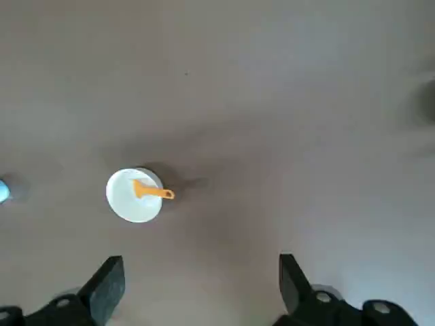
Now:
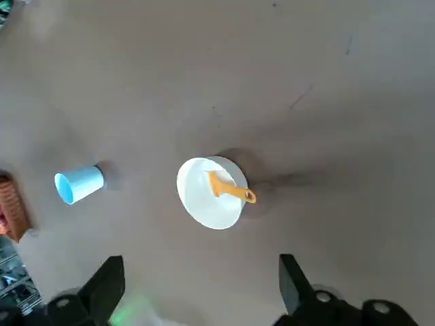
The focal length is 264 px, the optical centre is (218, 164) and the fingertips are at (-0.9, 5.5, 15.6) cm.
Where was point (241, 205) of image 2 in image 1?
[161, 202]
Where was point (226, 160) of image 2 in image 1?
[147, 170]
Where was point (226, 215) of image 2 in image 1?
[148, 212]
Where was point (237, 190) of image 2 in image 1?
[159, 191]
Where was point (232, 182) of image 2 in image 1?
[153, 186]
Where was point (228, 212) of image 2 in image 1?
[148, 210]
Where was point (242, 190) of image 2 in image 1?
[163, 190]
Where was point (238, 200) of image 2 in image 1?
[157, 199]
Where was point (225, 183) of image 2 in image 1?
[146, 187]
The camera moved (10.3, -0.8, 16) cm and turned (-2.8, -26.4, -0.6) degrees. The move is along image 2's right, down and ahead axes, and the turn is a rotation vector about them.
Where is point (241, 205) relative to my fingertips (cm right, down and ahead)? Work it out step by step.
In image 1: (161, 202)
Lens distortion: small
Without the rotation = (161, 202) rotated by (2.8, 26.4, 0.6) degrees = (285, 189)
Parallax in x = 285 - 241 = 44 px
Pixels from centre = 285 - 218 = 67 px
Depth = (focal length · move right - pixels from centre · move ahead) / parallax = (264 · 10.3 - 67 · 16) / 44 = (2719.2 - 1072) / 44 = 1647.2 / 44 = 37.4 cm
Right of the camera = (x - centre x) · depth / focal length = (241 - 218) · 37.4 / 264 = 3.3 cm
Down from the camera = (y - centre y) · depth / focal length = (205 - 164) · 37.4 / 264 = 5.8 cm
From the fingertips = (right, down, depth) - fingertips = (3.3, 5.8, 37.4) - (-0.9, 5.5, 15.6) = (4.2, 0.3, 21.8) cm
Between the fingers? no
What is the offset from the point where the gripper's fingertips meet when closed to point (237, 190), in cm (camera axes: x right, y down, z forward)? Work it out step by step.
In image 1: (159, 191)
Lens distortion: small
Without the rotation = (159, 191) rotated by (2.8, 26.4, 0.6) degrees = (283, 178)
Parallax in x = 283 - 237 = 46 px
Pixels from centre = 283 - 218 = 65 px
Depth = (focal length · move right - pixels from centre · move ahead) / parallax = (264 · 10.3 - 65 · 16) / 46 = (2719.2 - 1040) / 46 = 1679.2 / 46 = 36.5 cm
Right of the camera = (x - centre x) · depth / focal length = (237 - 218) · 36.5 / 264 = 2.6 cm
Down from the camera = (y - centre y) · depth / focal length = (190 - 164) · 36.5 / 264 = 3.6 cm
From the fingertips = (right, down, depth) - fingertips = (2.6, 3.6, 36.5) - (-0.9, 5.5, 15.6) = (3.5, -1.9, 20.9) cm
Between the fingers? no
